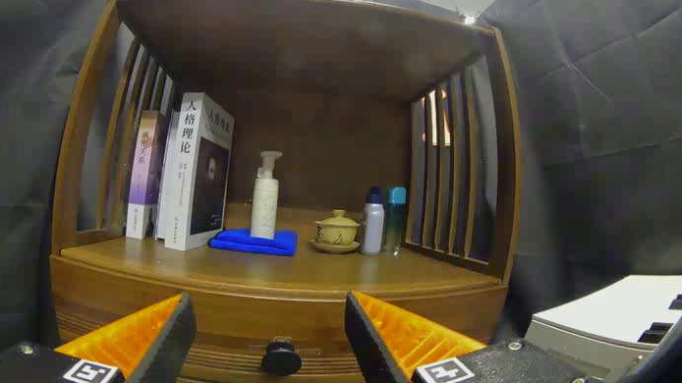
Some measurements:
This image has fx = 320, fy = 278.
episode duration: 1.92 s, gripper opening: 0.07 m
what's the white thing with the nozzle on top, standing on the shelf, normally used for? dispensing liquid or foam
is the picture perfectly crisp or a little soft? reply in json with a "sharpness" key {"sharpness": "a little soft"}
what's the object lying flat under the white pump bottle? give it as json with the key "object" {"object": "folded blue cloth"}
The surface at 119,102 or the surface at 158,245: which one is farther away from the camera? the surface at 158,245
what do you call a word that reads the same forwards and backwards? a palindrome
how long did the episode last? the episode lasted 1.92 s.
